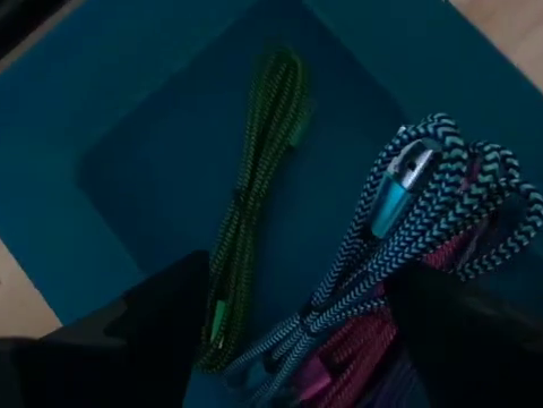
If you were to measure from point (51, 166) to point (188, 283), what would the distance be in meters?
0.156

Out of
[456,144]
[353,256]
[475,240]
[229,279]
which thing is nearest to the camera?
[456,144]

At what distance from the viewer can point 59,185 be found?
19.6 cm

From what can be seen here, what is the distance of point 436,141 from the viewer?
86 mm

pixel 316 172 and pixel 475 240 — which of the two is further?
pixel 316 172

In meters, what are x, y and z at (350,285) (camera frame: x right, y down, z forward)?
(0.023, 0.024, 0.107)

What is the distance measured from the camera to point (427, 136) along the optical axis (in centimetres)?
8.7

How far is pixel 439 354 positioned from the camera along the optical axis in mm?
78

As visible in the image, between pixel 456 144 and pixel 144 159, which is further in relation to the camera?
pixel 144 159

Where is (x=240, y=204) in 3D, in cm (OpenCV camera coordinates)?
(-1.6, 0.0, 18.5)

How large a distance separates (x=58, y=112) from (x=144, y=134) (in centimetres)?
4.4

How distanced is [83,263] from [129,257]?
0.089ft

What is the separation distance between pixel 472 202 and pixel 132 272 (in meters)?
0.166

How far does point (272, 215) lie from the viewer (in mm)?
194

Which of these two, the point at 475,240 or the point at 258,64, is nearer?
the point at 475,240

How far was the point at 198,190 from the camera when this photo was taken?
0.650ft

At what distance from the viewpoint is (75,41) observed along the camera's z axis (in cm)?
16.6

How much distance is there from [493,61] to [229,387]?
0.606ft

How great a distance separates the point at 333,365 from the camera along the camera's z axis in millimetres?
177

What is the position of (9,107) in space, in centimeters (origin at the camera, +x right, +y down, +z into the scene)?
(-12.3, -4.5, 16.9)

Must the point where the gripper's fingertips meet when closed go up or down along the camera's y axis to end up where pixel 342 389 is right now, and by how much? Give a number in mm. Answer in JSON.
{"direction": "down", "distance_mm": 69}

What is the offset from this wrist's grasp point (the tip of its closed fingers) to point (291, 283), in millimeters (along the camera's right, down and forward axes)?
(2, 21, 81)

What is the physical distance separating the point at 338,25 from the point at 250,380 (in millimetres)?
182

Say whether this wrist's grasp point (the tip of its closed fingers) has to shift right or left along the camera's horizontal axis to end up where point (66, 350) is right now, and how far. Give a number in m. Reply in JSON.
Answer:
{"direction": "left", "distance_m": 0.032}

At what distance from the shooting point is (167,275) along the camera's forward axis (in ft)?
0.279

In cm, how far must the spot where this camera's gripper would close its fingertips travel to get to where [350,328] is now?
8.4

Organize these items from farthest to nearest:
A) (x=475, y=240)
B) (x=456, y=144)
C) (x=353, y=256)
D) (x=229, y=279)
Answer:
(x=229, y=279)
(x=475, y=240)
(x=353, y=256)
(x=456, y=144)
